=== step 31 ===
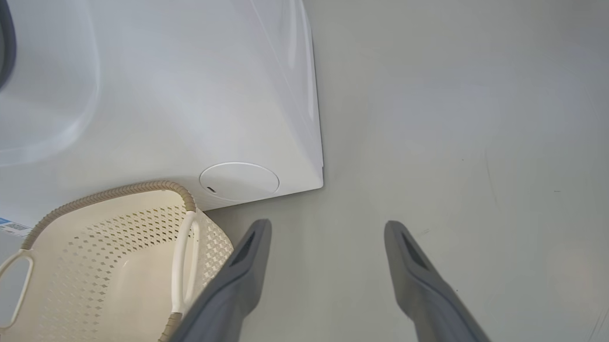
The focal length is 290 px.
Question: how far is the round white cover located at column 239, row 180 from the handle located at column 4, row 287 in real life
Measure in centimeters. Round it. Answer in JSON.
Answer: {"result_cm": 34}

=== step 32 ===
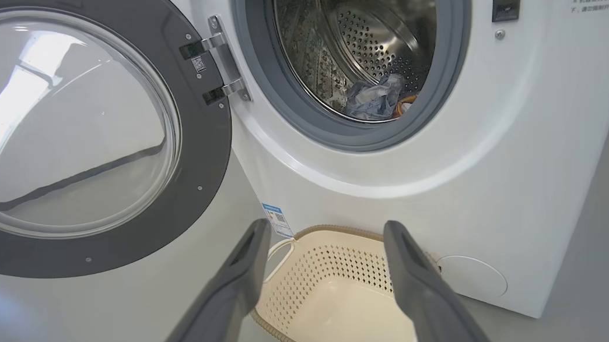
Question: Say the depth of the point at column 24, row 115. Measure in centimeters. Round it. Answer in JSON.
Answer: {"result_cm": 35}

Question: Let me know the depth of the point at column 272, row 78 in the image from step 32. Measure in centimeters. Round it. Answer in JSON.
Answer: {"result_cm": 47}

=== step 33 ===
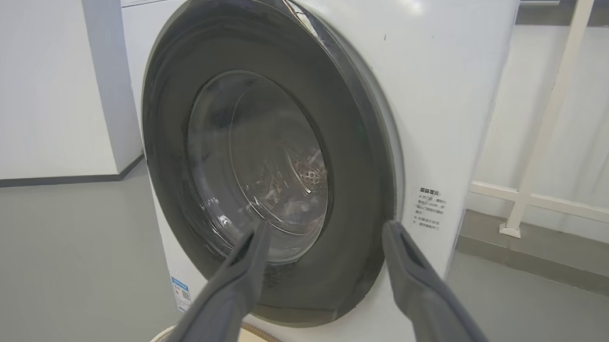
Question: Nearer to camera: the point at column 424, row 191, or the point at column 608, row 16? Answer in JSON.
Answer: {"result": "point at column 424, row 191"}

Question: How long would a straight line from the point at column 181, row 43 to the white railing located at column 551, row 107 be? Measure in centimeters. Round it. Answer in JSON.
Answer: {"result_cm": 99}

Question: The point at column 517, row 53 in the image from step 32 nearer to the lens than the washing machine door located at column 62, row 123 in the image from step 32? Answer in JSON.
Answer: {"result": true}

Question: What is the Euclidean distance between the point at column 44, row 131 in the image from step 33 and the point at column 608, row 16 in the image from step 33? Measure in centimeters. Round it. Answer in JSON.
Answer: {"result_cm": 206}

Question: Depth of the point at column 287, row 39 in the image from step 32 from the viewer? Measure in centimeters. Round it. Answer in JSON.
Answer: {"result_cm": 52}

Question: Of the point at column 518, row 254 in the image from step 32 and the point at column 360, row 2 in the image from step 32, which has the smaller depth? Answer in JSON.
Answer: {"result": "point at column 518, row 254 in the image from step 32"}

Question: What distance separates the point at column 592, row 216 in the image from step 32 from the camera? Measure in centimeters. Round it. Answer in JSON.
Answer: {"result_cm": 52}

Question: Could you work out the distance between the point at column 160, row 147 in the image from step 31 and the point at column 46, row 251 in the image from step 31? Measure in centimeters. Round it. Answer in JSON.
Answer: {"result_cm": 26}

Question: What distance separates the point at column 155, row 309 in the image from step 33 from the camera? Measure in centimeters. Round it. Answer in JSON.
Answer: {"result_cm": 73}

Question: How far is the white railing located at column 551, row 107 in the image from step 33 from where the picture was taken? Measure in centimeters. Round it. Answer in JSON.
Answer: {"result_cm": 80}

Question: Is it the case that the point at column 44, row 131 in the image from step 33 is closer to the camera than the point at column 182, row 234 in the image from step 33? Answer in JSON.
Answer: {"result": false}

